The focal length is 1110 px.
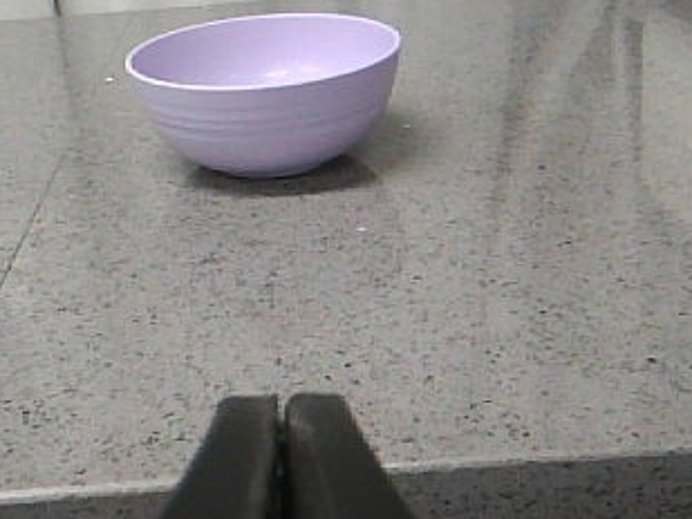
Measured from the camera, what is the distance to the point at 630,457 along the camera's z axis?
0.328 metres

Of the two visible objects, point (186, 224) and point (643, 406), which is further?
point (186, 224)

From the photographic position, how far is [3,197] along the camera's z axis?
53.2 centimetres

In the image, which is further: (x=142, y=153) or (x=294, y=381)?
(x=142, y=153)

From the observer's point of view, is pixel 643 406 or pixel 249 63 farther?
pixel 249 63

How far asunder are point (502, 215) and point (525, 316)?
0.088m

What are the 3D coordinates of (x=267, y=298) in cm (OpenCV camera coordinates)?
(-3.0, 1.5, 42.2)

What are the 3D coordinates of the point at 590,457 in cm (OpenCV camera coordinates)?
(6.9, 5.6, 32.7)

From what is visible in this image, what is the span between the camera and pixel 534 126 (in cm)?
57.9

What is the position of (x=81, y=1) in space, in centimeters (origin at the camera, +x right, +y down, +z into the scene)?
(-21.7, -21.3, 90.1)

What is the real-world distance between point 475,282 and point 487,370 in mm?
62

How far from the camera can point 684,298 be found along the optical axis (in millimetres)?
405

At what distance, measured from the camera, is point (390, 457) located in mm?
329

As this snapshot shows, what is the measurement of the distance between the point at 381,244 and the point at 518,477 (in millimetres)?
151

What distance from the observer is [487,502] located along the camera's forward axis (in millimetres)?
331

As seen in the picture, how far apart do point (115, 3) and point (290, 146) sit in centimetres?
46.8

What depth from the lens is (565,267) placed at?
0.431m

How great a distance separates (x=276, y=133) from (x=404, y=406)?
0.582ft

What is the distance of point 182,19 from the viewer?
85.8 cm

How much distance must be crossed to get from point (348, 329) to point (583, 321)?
0.081 m

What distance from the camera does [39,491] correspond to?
32.3 cm

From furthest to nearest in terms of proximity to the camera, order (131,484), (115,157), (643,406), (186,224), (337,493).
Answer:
1. (115,157)
2. (186,224)
3. (643,406)
4. (131,484)
5. (337,493)

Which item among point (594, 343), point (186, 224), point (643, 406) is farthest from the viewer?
point (186, 224)
